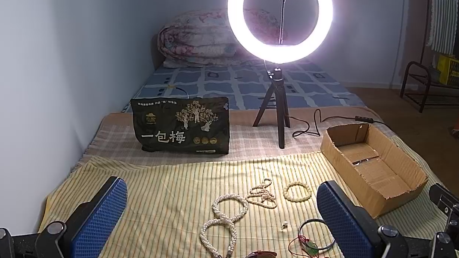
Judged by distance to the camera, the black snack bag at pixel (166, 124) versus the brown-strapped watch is farther.
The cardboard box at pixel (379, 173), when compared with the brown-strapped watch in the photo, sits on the right.
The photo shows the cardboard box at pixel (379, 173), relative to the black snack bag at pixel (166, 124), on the right.
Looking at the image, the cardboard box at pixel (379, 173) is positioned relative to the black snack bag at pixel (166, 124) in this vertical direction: down.
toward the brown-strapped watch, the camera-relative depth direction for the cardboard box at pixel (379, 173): closer
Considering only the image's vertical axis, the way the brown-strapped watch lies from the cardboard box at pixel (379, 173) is down.
